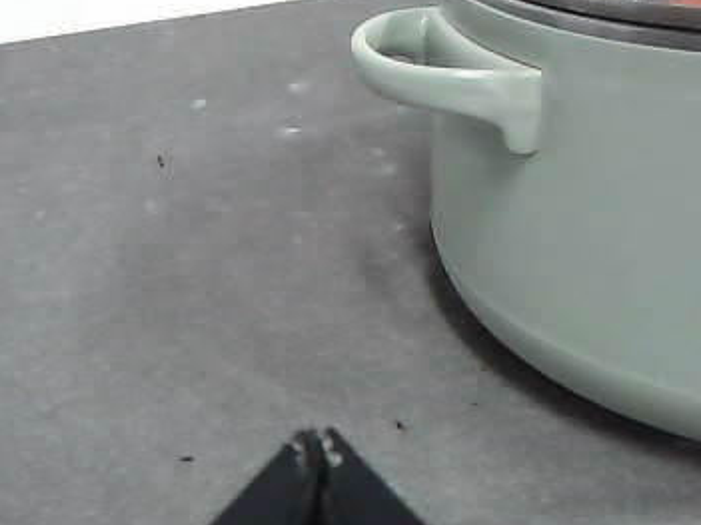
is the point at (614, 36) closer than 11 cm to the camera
no
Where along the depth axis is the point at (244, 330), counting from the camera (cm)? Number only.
37
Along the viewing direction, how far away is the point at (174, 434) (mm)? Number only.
316
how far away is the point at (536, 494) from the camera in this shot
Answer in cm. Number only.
28
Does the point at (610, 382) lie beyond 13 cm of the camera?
yes
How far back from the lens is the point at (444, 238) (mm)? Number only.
332
